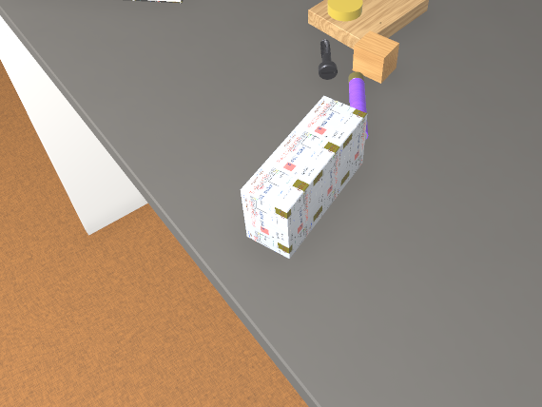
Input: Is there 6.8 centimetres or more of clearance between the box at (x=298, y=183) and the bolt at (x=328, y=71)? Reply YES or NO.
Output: YES
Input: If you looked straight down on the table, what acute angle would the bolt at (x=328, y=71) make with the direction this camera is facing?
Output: 3 deg
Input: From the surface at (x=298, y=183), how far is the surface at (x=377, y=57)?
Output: 24.4 centimetres
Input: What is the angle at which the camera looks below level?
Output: 51 deg
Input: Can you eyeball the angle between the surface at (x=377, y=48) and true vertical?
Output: 89 deg
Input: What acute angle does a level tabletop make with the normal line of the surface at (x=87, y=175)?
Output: 0 deg
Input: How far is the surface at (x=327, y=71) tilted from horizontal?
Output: 90 deg
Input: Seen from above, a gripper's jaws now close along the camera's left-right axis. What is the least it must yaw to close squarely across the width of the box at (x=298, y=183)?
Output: 38 deg
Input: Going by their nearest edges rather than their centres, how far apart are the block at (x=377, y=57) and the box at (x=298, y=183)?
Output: 12.5 centimetres
